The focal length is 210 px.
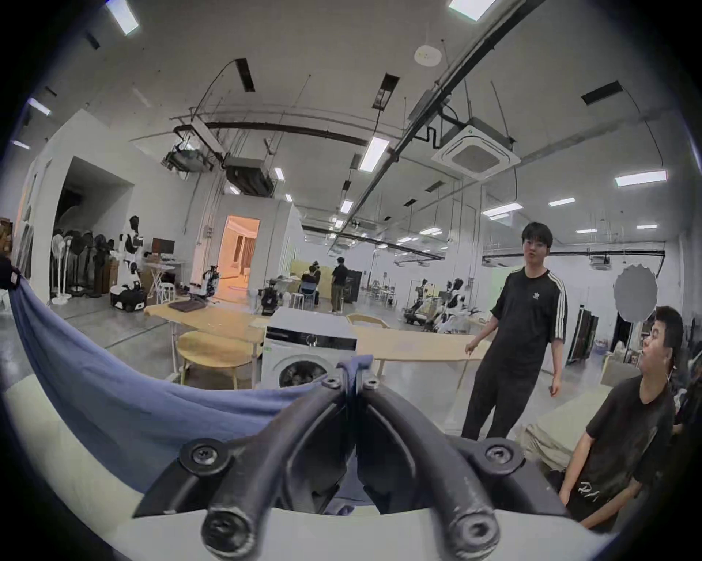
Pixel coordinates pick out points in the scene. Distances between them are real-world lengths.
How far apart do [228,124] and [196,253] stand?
3.602m

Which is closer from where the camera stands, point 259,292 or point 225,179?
point 259,292

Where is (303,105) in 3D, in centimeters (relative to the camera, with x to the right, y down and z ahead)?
(-90.0, -331.3, 295.3)

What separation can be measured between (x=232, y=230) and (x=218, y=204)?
3.197ft

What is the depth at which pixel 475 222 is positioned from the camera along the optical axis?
5949 millimetres

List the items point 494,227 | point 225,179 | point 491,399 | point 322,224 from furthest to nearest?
point 322,224, point 494,227, point 225,179, point 491,399

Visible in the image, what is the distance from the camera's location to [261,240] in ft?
18.786

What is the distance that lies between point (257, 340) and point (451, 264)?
20.891ft

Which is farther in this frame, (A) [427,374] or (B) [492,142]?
(A) [427,374]

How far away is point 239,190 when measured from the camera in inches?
222.26

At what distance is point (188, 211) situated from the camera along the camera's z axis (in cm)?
450.3

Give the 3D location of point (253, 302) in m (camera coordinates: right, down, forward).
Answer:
(-1.265, 0.281, 2.519)

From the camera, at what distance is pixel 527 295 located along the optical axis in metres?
0.904

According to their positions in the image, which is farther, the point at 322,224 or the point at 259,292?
the point at 322,224

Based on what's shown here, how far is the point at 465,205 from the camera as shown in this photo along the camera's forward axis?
19.588 ft

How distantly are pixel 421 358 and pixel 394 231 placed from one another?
707.1 cm

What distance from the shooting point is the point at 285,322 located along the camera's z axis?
1.317 meters

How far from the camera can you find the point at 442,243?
286.94 inches

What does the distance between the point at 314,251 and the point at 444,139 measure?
606.7cm

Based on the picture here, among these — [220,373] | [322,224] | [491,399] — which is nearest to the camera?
[491,399]

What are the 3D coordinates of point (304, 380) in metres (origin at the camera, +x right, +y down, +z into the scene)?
(-0.314, 0.667, 1.268)

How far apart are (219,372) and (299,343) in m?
1.285

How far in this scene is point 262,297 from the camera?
2.497 metres
